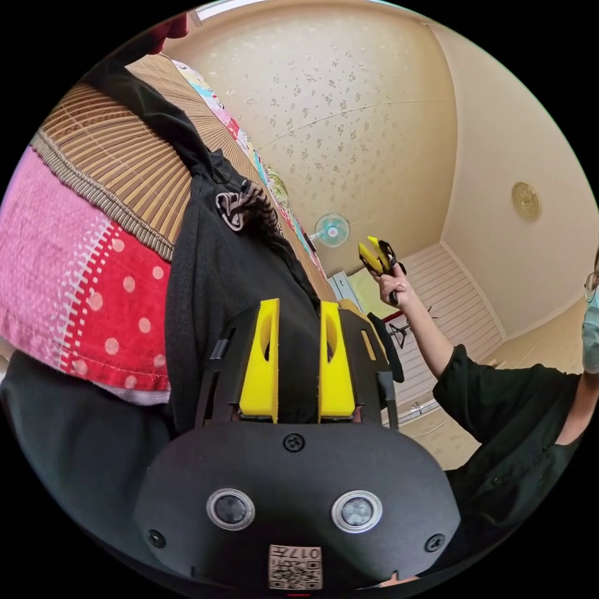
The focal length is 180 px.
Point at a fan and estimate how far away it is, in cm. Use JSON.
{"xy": [331, 229], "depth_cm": 198.1}
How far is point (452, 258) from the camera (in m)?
2.765
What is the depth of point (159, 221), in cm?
11.0
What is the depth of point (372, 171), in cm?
169.7
